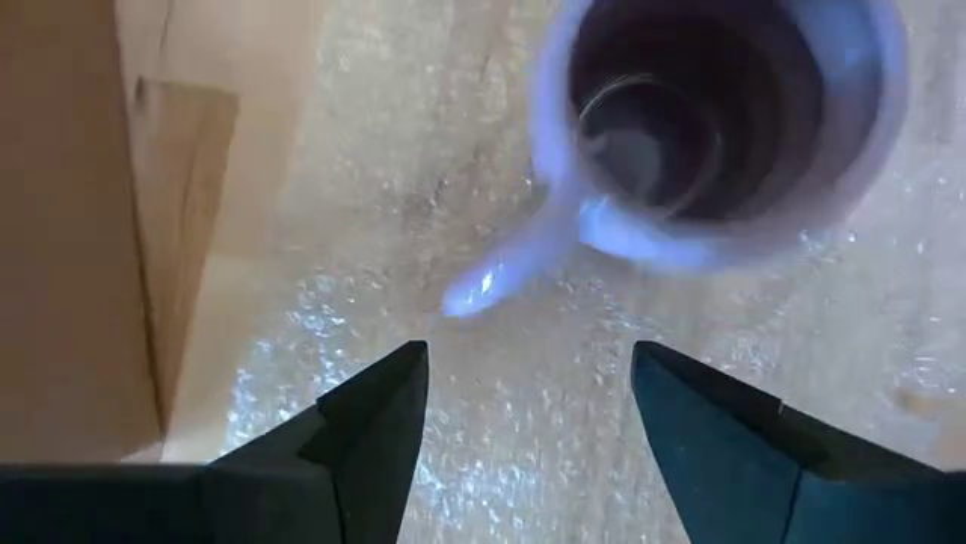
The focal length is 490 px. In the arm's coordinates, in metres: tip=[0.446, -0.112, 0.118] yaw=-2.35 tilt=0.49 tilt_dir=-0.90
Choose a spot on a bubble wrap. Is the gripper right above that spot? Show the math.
Bubble wrap: at (833, 325)
Going straight down, the gripper lands at: (494, 354)
Offset right in the picture ~ 0.166 m
Offset up in the picture ~ 0.013 m
Picture right, in the arm's axes = (cos(yaw), sin(yaw)) = (cos(-2.35), sin(-2.35)) = (-0.703, -0.711)
Picture up, in the arm's axes = (-sin(yaw), cos(yaw)) = (0.711, -0.703)
Move = offset right * picture right + offset up * picture up = 0.166 * (-0.703, -0.711) + 0.013 * (0.711, -0.703) = (-0.107, -0.127) m
Target = tip + move = (0.446, -0.112) + (-0.107, -0.127) = (0.339, -0.239) m
Distance to move = sqrt((-0.107)**2 + (-0.127)**2) = 0.166 m
Lined up (within 0.02 m)? 0.166 >= 0.02, so no
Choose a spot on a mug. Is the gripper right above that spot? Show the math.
Mug: at (649, 100)
Going straight down, the gripper lands at: (494, 354)
Offset right in the picture ~ 0.066 m
Offset up in the picture ~ 0.108 m
Picture right, in the arm's axes = (cos(yaw), sin(yaw)) = (cos(-2.35), sin(-2.35)) = (-0.703, -0.711)
Picture up, in the arm's axes = (-sin(yaw), cos(yaw)) = (0.711, -0.703)
Move = offset right * picture right + offset up * picture up = 0.066 * (-0.703, -0.711) + 0.108 * (0.711, -0.703) = (0.030, -0.123) m
Target = tip + move = (0.446, -0.112) + (0.030, -0.123) = (0.476, -0.235) m
Distance to move = sqrt(0.030**2 + (-0.123)**2) = 0.127 m
Lined up (within 0.02 m)? 0.127 >= 0.02, so no
